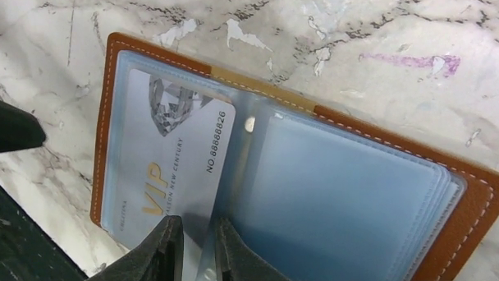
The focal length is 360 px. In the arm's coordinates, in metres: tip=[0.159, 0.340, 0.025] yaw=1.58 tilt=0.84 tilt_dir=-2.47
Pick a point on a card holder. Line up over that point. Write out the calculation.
Card holder: pixel (359, 209)
Spot straight below the gripper: (200, 222)
Error right in the picture: about 0.062 m
Error up in the picture: about 0.016 m
Picture right, in the arm's axes = (cos(yaw), sin(yaw)) = (cos(1.58), sin(1.58)) = (-0.009, 1.000)
Picture up, in the arm's axes = (-sin(yaw), cos(yaw)) = (-1.000, -0.009)
Move = error right * picture right + error up * picture up = 0.062 * (-0.009, 1.000) + 0.016 * (-1.000, -0.009) = (-0.017, 0.062) m
New position = tip + move = (0.159, 0.340) + (-0.017, 0.062) = (0.142, 0.402) m
Distance to move = sqrt((-0.017)^2 + 0.062^2) = 0.064 m
Lined up before the move (within 0.02 m)? 0.064 >= 0.02, so no
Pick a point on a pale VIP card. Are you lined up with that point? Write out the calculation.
Pale VIP card: pixel (178, 121)
Spot straight below the gripper: (200, 222)
Error right in the picture: about -0.008 m
Error up in the picture: about 0.042 m
Picture right, in the arm's axes = (cos(yaw), sin(yaw)) = (cos(1.58), sin(1.58)) = (-0.009, 1.000)
Picture up, in the arm's axes = (-sin(yaw), cos(yaw)) = (-1.000, -0.009)
Move = error right * picture right + error up * picture up = -0.008 * (-0.009, 1.000) + 0.042 * (-1.000, -0.009) = (-0.042, -0.008) m
New position = tip + move = (0.159, 0.340) + (-0.042, -0.008) = (0.117, 0.332) m
Distance to move = sqrt((-0.042)^2 + (-0.008)^2) = 0.043 m
Lined up (within 0.02 m)? 0.043 >= 0.02, so no
